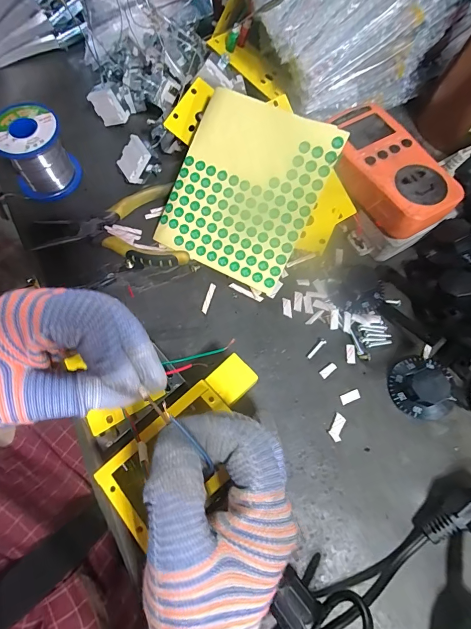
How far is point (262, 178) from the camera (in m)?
0.312
